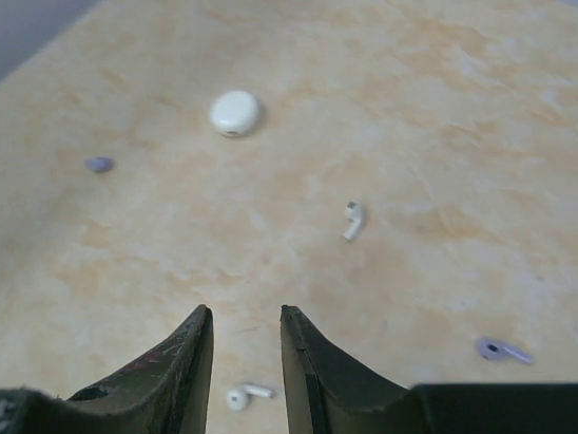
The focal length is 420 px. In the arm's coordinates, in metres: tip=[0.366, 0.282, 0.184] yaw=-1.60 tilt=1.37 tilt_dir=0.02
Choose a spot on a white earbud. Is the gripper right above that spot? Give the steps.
White earbud: pixel (237, 395)
Going straight down, the gripper lands at: (306, 394)
Gap right in the picture ≈ -0.048 m
Gap up in the picture ≈ -0.001 m
Picture right, in the arm's axes = (cos(yaw), sin(yaw)) = (cos(-1.60), sin(-1.60)) = (-0.029, -1.000)
Picture up, in the arm's axes = (-sin(yaw), cos(yaw)) = (1.000, -0.029)
Move = gap right * picture right + gap up * picture up = -0.048 * (-0.029, -1.000) + (-0.001) * (1.000, -0.029) = (0.000, 0.048) m
Goal = tip + move = (0.366, 0.282) + (0.000, 0.048) = (0.366, 0.330) m
Length of the move = sqrt(0.000^2 + 0.048^2) = 0.048 m
Lined up (within 0.02 m)? 0.048 >= 0.02, so no
